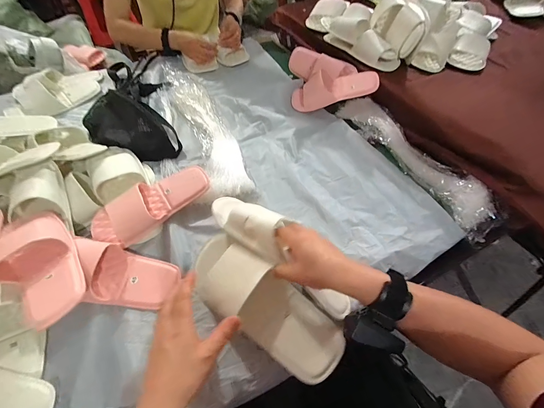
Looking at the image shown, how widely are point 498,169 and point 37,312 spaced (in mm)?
811

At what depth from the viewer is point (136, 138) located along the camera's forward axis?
23.69 inches

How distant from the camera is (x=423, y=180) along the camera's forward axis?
2.012 feet

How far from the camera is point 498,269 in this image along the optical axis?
1224 millimetres

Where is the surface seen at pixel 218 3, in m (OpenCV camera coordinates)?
(-0.202, -0.760, 1.016)

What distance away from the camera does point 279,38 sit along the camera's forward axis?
3.269 ft

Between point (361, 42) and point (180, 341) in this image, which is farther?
point (361, 42)

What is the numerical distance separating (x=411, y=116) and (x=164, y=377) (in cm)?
71.3

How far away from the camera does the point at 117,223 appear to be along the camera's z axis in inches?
19.38

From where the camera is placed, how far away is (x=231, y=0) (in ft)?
3.302

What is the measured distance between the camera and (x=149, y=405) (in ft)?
0.887

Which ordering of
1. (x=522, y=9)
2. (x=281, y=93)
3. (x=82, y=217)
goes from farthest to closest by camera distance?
(x=522, y=9) → (x=281, y=93) → (x=82, y=217)

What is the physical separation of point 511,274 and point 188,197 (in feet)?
4.782

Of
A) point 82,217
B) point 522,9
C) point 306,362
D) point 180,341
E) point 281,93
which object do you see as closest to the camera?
point 180,341

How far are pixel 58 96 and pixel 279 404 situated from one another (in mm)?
935

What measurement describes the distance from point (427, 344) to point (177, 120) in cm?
70.9

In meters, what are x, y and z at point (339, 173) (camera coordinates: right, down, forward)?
(0.158, -0.072, 0.625)

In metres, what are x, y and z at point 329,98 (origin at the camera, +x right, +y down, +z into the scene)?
(0.153, -0.278, 0.710)

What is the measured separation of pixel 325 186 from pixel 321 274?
0.949ft

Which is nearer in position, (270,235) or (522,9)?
(270,235)

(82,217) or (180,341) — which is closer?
(180,341)

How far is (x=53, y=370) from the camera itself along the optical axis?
0.392m

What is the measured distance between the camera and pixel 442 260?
0.790 m
